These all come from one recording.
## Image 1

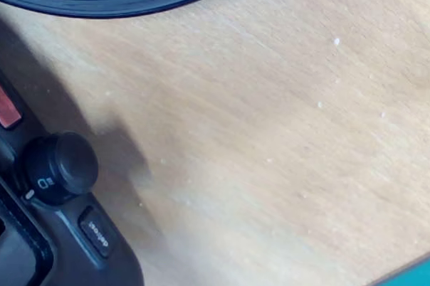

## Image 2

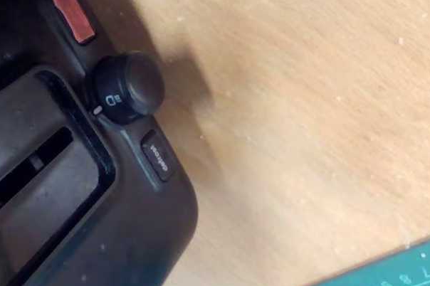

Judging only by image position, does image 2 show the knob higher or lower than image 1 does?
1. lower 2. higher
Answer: 2
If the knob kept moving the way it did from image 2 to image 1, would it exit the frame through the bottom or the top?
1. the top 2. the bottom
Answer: 2
